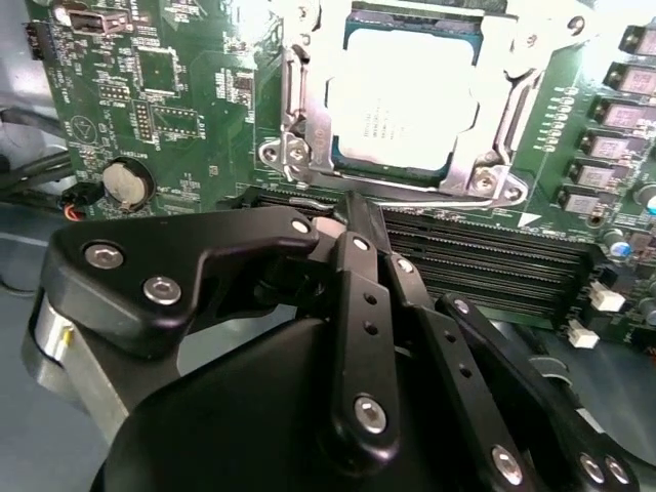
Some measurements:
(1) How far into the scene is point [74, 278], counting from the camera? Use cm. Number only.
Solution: 6.7
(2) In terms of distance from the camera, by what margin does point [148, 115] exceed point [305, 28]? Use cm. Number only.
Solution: 3.5
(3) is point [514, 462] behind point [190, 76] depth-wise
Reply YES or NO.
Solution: NO.
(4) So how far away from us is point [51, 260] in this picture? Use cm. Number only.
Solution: 6.9
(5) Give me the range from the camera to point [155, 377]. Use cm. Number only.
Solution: 7.0
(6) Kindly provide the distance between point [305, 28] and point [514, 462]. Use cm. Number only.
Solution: 13.0
